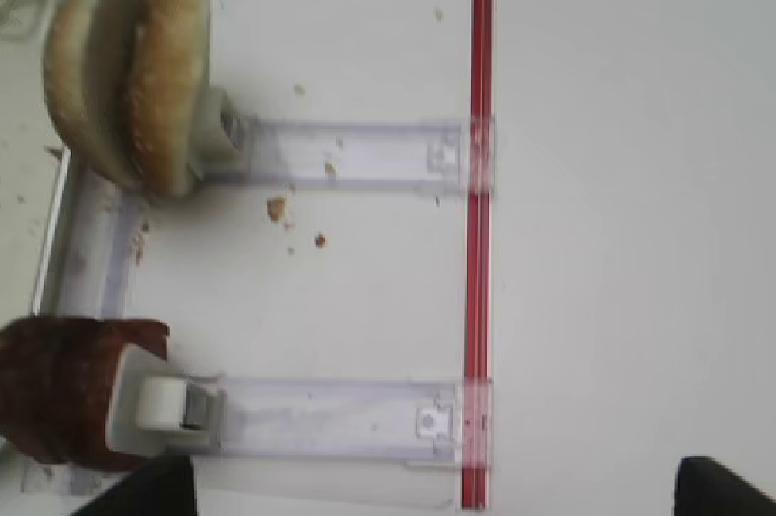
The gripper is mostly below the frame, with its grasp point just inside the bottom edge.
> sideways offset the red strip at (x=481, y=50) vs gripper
It comes to 0.025 m right.
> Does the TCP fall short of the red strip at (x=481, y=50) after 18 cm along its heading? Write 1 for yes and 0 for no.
1
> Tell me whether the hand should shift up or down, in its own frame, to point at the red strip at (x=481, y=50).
Shift up.
